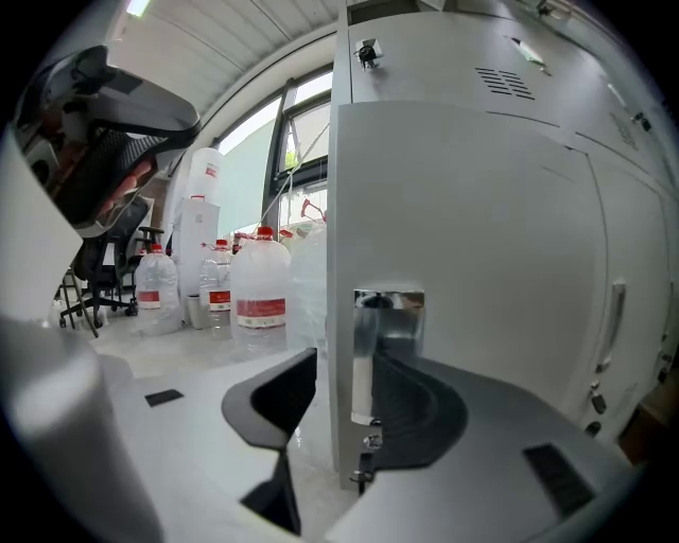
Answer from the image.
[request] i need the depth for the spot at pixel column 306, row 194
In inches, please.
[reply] From the lens, the spot at pixel column 306, row 194 is about 43.5 inches away.
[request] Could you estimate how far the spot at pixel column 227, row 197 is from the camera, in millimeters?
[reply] Looking through the camera, the spot at pixel column 227, row 197 is about 1570 millimeters away.
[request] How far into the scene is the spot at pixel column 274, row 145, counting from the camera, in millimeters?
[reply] The camera is separated from the spot at pixel column 274, row 145 by 1104 millimeters.
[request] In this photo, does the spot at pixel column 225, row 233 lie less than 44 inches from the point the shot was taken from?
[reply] no
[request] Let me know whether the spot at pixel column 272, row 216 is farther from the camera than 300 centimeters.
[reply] no
